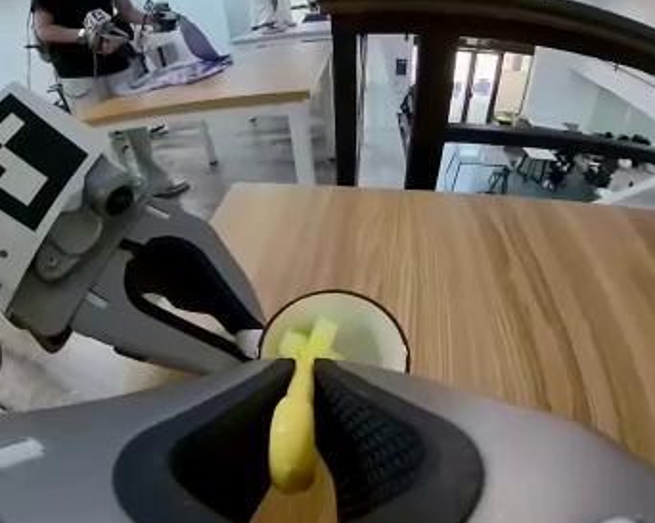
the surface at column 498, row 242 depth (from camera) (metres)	0.311
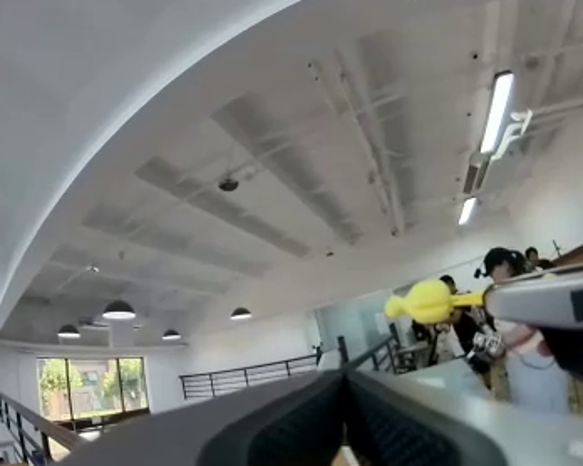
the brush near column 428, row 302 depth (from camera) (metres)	0.199
